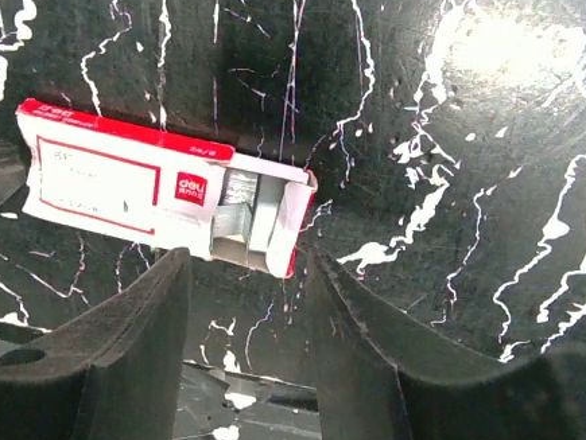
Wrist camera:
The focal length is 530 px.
<question>Tell me: pixel (392, 70) or pixel (92, 246), which is nearer the camera? Answer in a sentence.</question>
<answer>Weighing pixel (392, 70) against pixel (92, 246) for camera distance, the nearer is pixel (392, 70).</answer>
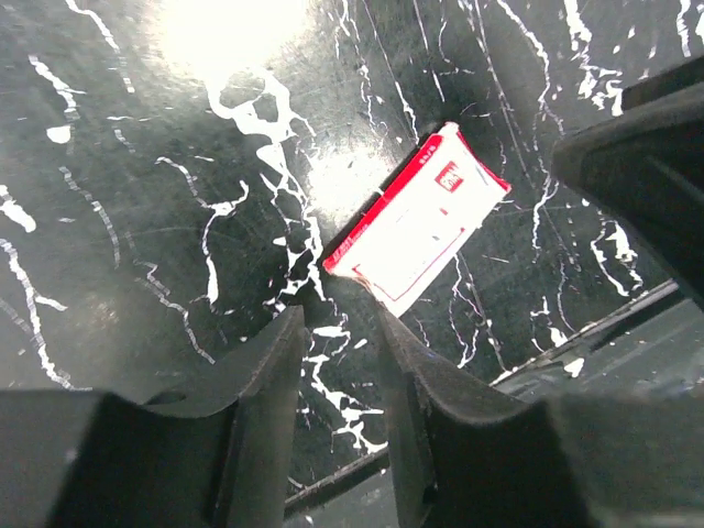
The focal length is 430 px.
<question>Tell me: pixel (347, 359) or pixel (265, 47), which is nearer the camera? Answer in a sentence.</question>
<answer>Weighing pixel (347, 359) against pixel (265, 47) for camera distance, the nearer is pixel (265, 47).</answer>
